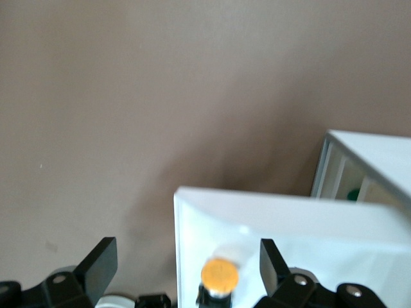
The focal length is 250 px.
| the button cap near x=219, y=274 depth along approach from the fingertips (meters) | 0.082 |
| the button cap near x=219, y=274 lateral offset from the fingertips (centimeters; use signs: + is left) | -2.5 |
